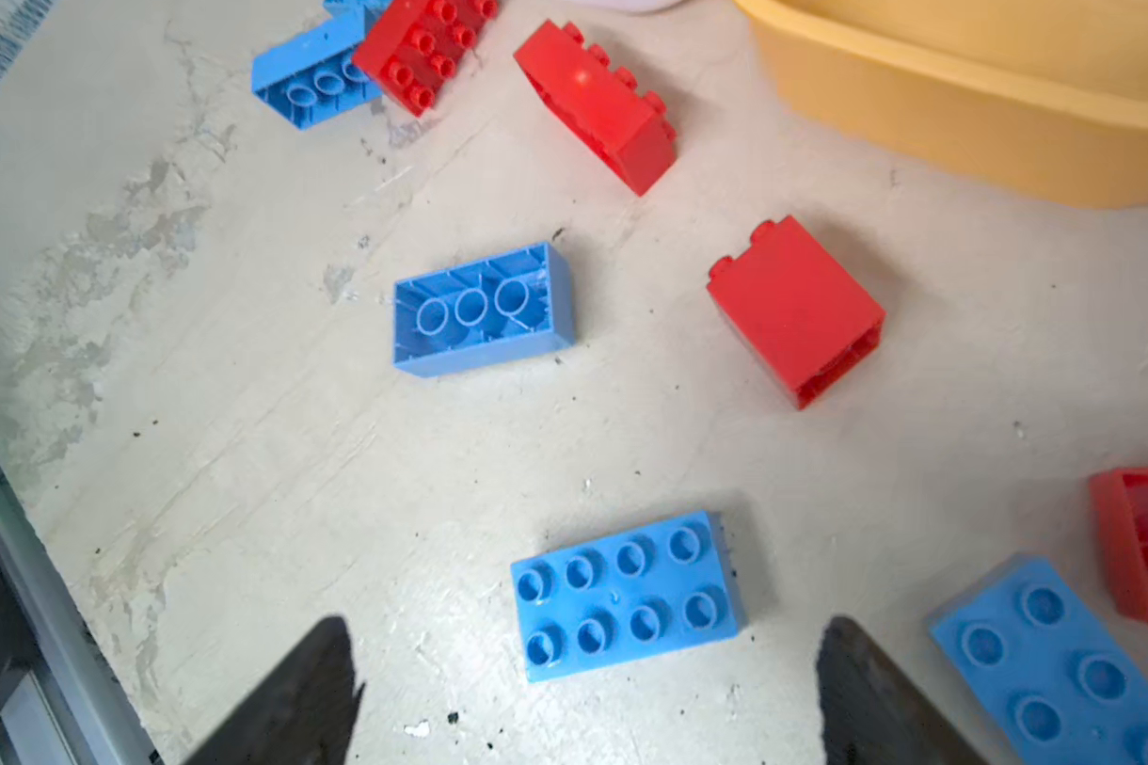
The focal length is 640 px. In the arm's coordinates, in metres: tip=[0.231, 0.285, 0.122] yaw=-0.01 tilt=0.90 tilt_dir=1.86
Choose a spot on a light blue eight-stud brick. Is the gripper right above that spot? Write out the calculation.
Light blue eight-stud brick: at (629, 595)
Where the gripper would land: (702, 632)
Gap right in the image ≈ -0.022 m
Gap up in the image ≈ 0.009 m
Image right, in the arm's axes = (cos(yaw), sin(yaw)) = (cos(-0.01), sin(-0.01)) = (1.000, -0.010)
Image up, in the arm's axes = (-sin(yaw), cos(yaw)) = (0.010, 1.000)
Move = gap right · image right + gap up · image up = -0.022 · (1.000, -0.010) + 0.009 · (0.010, 1.000) = (-0.022, 0.009) m
New position = tip + move = (0.231, 0.285) + (-0.022, 0.009) = (0.209, 0.294) m
Distance to move = √((-0.022)² + 0.009²) = 0.024 m
Lined up (within 0.02 m)? 0.024 ≥ 0.02, so no
